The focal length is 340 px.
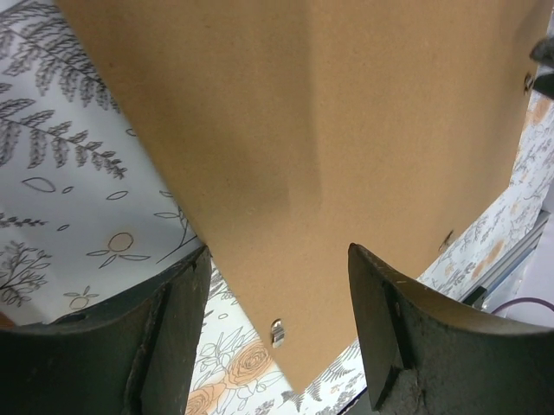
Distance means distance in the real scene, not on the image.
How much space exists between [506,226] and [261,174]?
0.41 meters

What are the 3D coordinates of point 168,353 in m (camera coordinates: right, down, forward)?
(-0.032, 0.041, 0.095)

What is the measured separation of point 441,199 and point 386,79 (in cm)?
13.9

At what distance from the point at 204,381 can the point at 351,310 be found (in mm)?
120

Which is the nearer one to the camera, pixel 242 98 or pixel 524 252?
pixel 242 98

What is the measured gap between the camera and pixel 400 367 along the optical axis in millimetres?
85

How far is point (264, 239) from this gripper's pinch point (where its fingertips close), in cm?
2.1

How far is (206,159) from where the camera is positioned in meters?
0.13

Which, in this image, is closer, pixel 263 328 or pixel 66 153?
pixel 66 153

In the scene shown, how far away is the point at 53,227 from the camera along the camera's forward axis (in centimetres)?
10.9

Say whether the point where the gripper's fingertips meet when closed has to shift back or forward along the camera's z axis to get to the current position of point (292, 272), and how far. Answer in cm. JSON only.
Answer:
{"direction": "forward", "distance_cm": 4.4}

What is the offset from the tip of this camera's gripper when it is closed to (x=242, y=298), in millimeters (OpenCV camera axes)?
(-19, 28, 29)

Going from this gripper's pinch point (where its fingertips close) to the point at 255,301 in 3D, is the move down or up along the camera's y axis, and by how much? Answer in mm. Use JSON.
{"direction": "down", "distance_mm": 31}

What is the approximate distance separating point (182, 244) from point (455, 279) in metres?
0.36

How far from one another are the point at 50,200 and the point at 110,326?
0.203ft

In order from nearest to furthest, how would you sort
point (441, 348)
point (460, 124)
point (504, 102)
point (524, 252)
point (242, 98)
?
1. point (441, 348)
2. point (242, 98)
3. point (460, 124)
4. point (504, 102)
5. point (524, 252)

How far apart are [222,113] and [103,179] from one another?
47 mm

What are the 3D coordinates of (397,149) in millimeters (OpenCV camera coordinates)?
(70, -36, 204)

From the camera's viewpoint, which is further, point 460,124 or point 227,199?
point 460,124

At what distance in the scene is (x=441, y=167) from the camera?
0.816ft

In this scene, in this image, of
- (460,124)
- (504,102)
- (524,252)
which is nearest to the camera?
(460,124)

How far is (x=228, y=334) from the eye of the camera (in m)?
0.18

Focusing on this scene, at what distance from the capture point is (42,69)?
0.09 meters

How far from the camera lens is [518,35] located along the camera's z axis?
0.783 ft

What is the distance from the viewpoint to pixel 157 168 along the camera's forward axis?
0.12 m

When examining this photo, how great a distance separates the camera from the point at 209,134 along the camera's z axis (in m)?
0.13

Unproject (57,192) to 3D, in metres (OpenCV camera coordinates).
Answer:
(-0.070, -0.005, 0.105)
